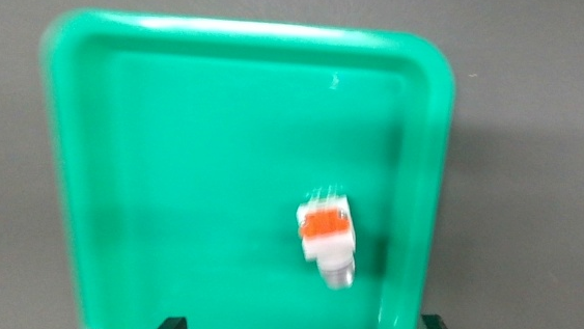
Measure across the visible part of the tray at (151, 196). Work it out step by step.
Real span: about 27.0 cm
Edge pixels: (63, 212), (431, 239)
Span in the image = sqrt((431 - 63)^2 + (239 - 212)^2) = 369 px
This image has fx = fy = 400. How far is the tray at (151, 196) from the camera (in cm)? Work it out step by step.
Depth = focal length * real span / span in the image = 400 * 27.0 / 369 = 29.3 cm
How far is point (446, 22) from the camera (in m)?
0.267
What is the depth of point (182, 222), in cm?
32.2
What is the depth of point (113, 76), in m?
0.288
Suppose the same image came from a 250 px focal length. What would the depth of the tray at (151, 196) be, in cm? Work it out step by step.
Depth = focal length * real span / span in the image = 250 * 27.0 / 369 = 18.3 cm
